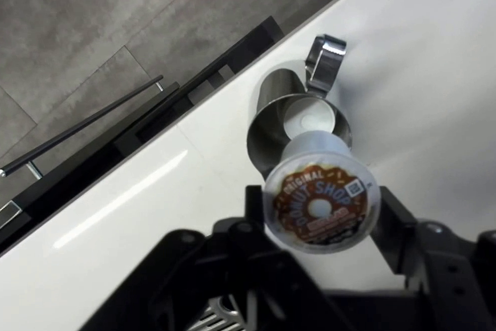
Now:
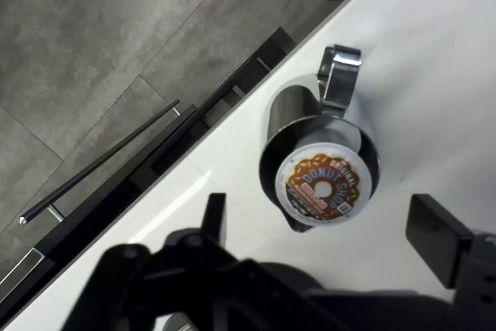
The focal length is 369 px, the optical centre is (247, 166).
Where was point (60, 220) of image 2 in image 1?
[38, 178]
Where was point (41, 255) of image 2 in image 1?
[18, 208]
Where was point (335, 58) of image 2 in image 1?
[323, 46]
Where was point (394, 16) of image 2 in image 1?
[378, 17]
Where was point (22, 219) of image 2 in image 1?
[1, 172]
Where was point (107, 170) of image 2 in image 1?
[81, 139]
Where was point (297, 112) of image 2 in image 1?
[285, 90]
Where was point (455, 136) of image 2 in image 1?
[418, 131]
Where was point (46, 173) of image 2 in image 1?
[16, 135]
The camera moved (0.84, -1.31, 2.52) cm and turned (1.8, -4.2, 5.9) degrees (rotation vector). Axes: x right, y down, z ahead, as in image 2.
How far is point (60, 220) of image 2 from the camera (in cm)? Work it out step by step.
In image 1: (38, 178)
Lens distortion: small
Corrected for the turn = (38, 178) rotated by (-1.8, 4.2, -5.9) degrees = (75, 208)
Shift in x = 75 − 60 = 15 px
Pixels from centre = 75 − 247 = -172 px
Depth = (focal length × move right − pixels from centre × move ahead) / shift = (369 × 0.84 − (-172) × 2.52) / 15 = (309.96 − (-433.44)) / 15 = 743.4 / 15 = 49.6 cm
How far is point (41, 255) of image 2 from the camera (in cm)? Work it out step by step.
In image 1: (18, 208)
Lens distortion: small
Corrected for the turn = (18, 208) rotated by (-1.8, 4.2, -5.9) degrees = (59, 239)
Shift in x = 59 − 41 = 18 px
Pixels from centre = 59 − 247 = -188 px
Depth = (focal length × move right − pixels from centre × move ahead) / shift = (369 × 0.84 − (-188) × 2.52) / 18 = (309.96 − (-473.76)) / 18 = 783.72 / 18 = 43.5 cm
